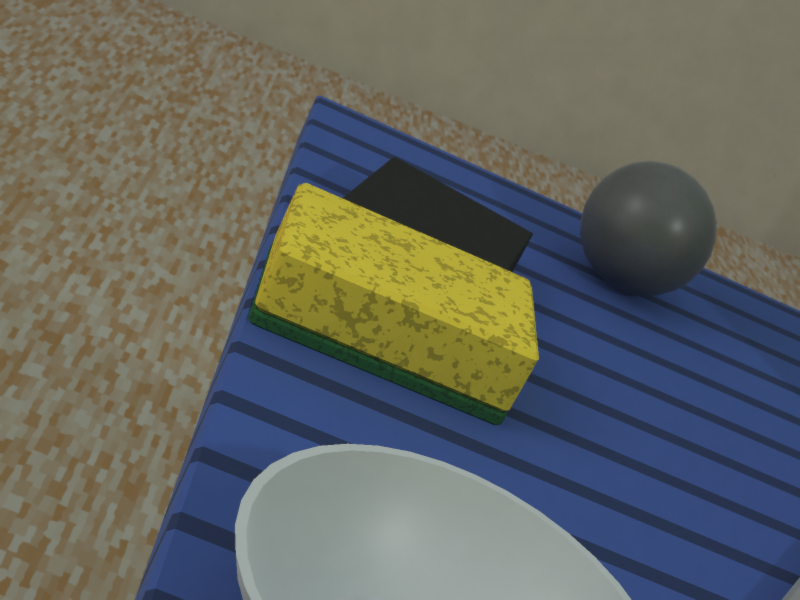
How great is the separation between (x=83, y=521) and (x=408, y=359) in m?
1.003

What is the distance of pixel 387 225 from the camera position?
552 millimetres

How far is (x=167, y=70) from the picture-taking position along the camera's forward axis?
2.612 meters

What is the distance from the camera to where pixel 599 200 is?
0.675 metres

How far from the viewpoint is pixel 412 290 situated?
20.09 inches

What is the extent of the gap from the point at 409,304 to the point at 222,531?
5.23 inches

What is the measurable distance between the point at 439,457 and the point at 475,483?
74mm

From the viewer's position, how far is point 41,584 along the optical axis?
133.4 cm

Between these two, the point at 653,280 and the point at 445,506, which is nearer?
the point at 445,506

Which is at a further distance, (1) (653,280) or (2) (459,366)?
(1) (653,280)

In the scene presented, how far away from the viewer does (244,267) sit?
2.071m

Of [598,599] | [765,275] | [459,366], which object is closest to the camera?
[598,599]

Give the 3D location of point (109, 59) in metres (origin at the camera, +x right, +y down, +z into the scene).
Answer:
(-0.529, -0.438, 2.534)

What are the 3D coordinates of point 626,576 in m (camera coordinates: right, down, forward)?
(0.077, 0.094, 0.473)

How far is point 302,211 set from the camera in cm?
52.8

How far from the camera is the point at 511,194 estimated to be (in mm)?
751

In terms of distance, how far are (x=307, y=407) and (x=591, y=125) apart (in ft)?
9.002
